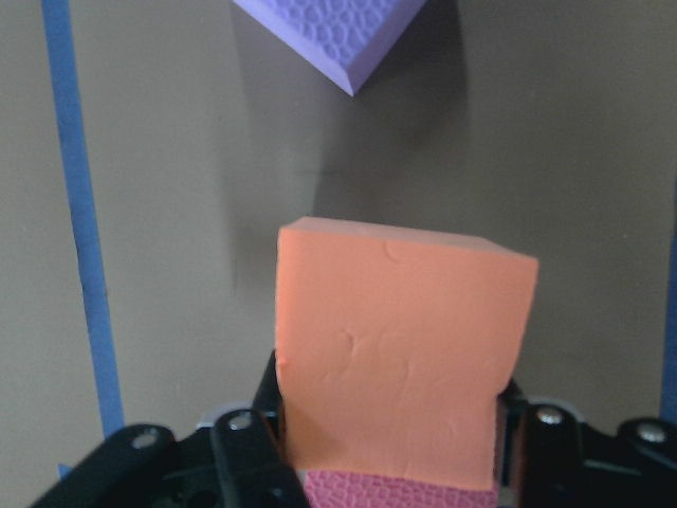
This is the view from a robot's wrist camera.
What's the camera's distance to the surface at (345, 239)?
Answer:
The camera is 12 cm from the surface at (345, 239).
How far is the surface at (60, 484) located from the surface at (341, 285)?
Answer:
Around 7 cm.
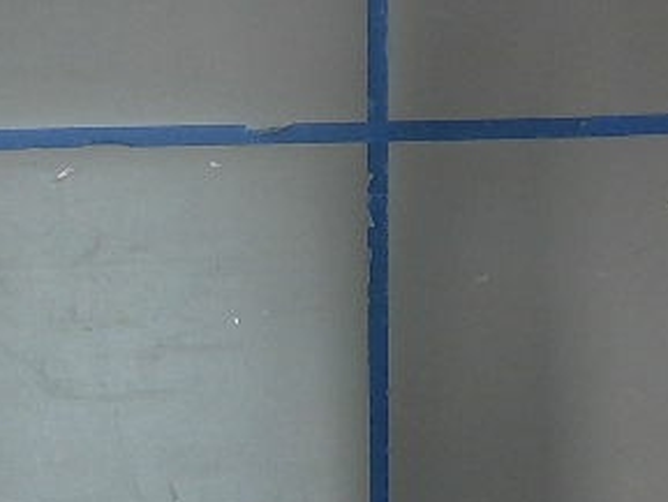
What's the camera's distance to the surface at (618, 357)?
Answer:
The camera is 55 cm from the surface at (618, 357).
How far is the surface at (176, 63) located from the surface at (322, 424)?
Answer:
Around 19 cm.
